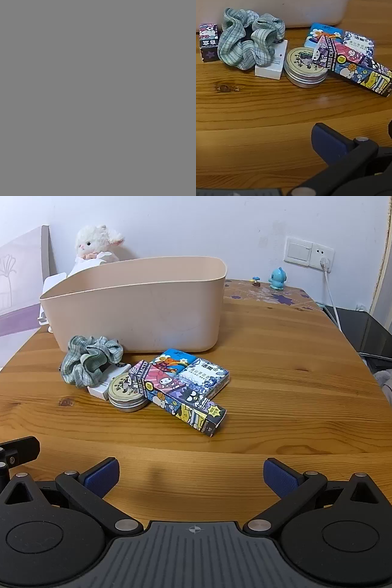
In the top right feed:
How far is the scrunchie seen at (249, 42) located from the white box seen at (273, 63)?
Answer:
40 mm
What is the depth value of the spot at pixel (314, 33)?
Answer:
320 mm
is the scrunchie seen at (249, 42) behind the spot at pixel (387, 9) depth-wise
Return a boolean.
Answer:
false
Would you say the white box seen at (273, 63) lies more than 500 mm from where the camera is? Return a boolean.
Answer:
false
How far away does the spot at pixel (197, 174) sit from the point where this was shot?
Answer:
192 mm
What's the camera depth reading for the spot at pixel (268, 6)?
Answer:
299 mm
Of the spot at pixel (223, 108) and the spot at pixel (290, 40), which sits deeper in the scene?
Answer:
the spot at pixel (290, 40)
